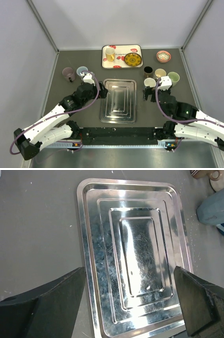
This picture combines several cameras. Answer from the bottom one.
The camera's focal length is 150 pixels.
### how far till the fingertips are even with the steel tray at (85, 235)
The fingertips would come level with the steel tray at (85, 235) after a forward move of 13.9cm.

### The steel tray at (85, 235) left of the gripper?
Yep.

